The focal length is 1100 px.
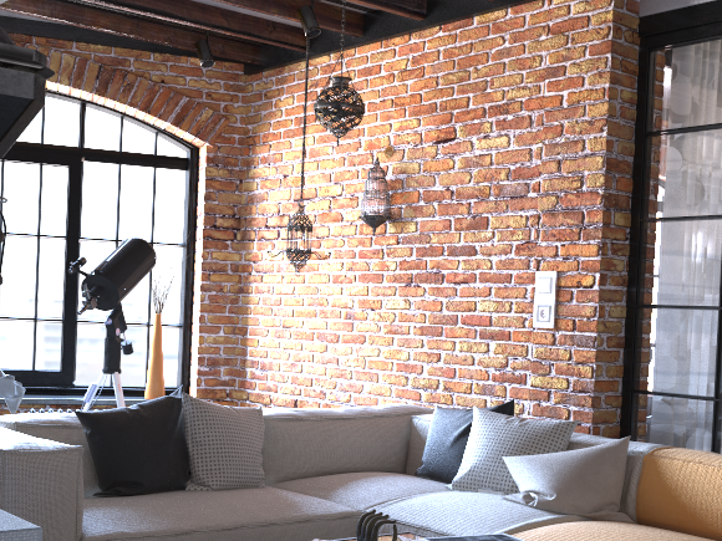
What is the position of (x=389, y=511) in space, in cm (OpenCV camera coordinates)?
(10, 89, 403)

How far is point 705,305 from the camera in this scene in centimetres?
452

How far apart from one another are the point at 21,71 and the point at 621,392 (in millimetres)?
4274

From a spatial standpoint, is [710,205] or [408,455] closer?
[710,205]

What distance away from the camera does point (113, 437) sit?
159 inches

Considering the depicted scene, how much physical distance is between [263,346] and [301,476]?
2.12 m

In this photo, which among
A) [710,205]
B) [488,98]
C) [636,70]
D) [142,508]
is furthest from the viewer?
[488,98]

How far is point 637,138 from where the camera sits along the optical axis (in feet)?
15.9

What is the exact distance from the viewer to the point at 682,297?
4.61 m

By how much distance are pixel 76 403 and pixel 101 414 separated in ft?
8.78

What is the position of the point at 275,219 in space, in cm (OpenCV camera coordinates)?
(-51, -30, 674)

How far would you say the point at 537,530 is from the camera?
3645 millimetres

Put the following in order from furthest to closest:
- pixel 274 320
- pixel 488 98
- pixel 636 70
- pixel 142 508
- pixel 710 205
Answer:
pixel 274 320
pixel 488 98
pixel 636 70
pixel 710 205
pixel 142 508

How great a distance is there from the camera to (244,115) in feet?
23.3

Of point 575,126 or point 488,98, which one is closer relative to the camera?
point 575,126

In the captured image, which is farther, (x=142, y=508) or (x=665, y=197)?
(x=665, y=197)

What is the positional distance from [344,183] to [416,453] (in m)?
1.81

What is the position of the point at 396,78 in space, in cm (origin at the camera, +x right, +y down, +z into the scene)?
(19, -101, 590)

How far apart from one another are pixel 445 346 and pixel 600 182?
121 cm

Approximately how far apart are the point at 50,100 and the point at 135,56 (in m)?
38.4

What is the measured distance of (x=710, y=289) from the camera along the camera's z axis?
450 centimetres

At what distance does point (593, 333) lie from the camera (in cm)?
472

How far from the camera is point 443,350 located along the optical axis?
547 centimetres
